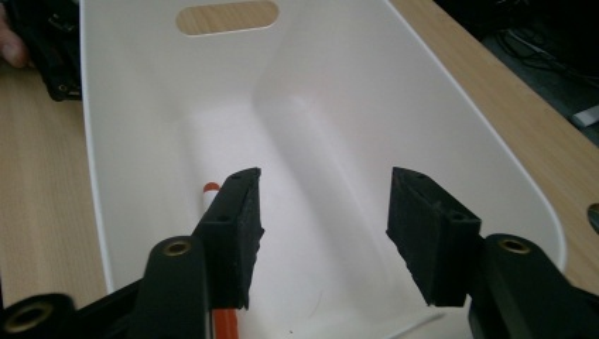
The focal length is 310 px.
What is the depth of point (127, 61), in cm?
22.0
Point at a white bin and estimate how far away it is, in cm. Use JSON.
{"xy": [317, 98], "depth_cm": 32.3}
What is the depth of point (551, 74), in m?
1.542
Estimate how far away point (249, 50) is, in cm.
27.7
